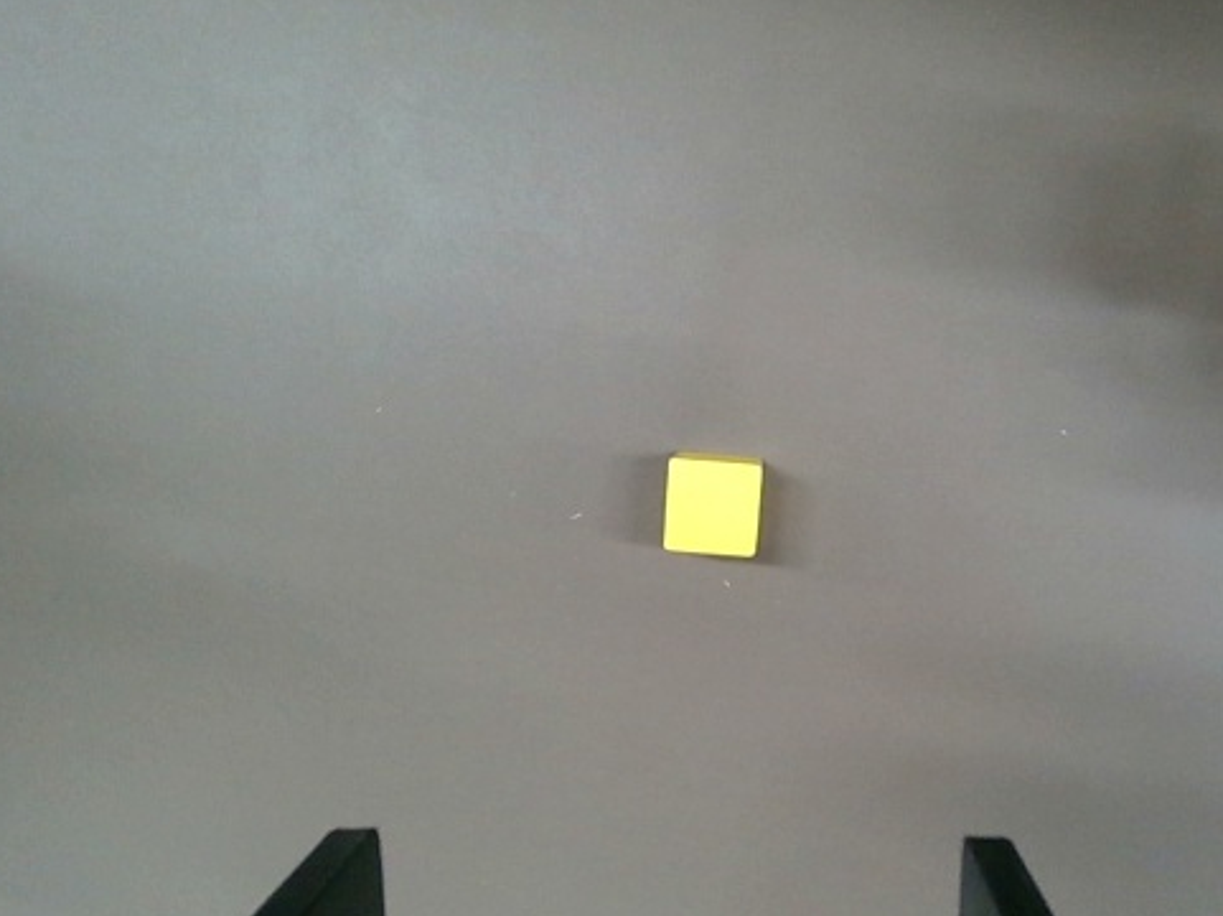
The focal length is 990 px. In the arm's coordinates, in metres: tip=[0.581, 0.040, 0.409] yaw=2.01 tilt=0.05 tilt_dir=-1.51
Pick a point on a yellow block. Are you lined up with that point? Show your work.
Yellow block: at (713, 507)
Spot straight below the gripper: (750, 547)
Offset right in the picture ~ -0.020 m
Offset up in the picture ~ 0.021 m
Picture right, in the arm's axes = (cos(yaw), sin(yaw)) = (cos(2.01), sin(2.01)) = (-0.425, 0.905)
Picture up, in the arm's axes = (-sin(yaw), cos(yaw)) = (-0.905, -0.425)
Move = offset right * picture right + offset up * picture up = -0.020 * (-0.425, 0.905) + 0.021 * (-0.905, -0.425) = (-0.011, -0.027) m
New position = tip + move = (0.581, 0.040) + (-0.011, -0.027) = (0.570, 0.013) m
Length of the move = sqrt((-0.011)**2 + (-0.027)**2) = 0.029 m
Lined up (within 0.02 m)? 0.029 >= 0.02, so no
